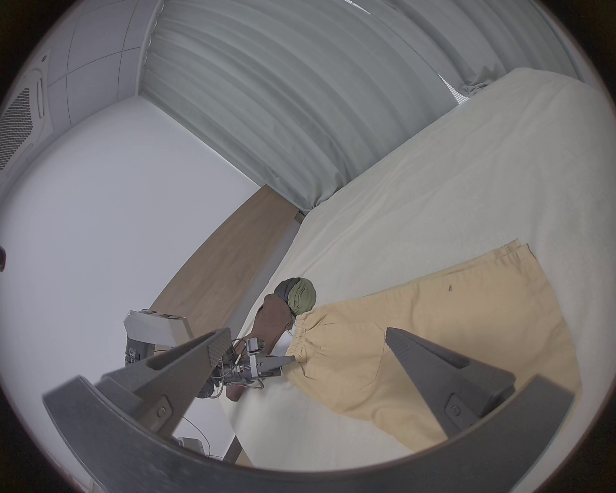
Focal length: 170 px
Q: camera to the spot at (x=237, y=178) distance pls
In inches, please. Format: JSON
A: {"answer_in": 53.5}
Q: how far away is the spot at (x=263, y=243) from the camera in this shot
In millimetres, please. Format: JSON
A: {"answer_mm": 1192}
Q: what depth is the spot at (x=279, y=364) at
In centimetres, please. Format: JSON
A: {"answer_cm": 27.8}
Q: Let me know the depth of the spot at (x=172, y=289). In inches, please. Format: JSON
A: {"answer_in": 29.9}
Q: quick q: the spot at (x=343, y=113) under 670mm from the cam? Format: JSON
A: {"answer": false}
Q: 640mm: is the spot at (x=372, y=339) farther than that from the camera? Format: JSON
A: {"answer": false}
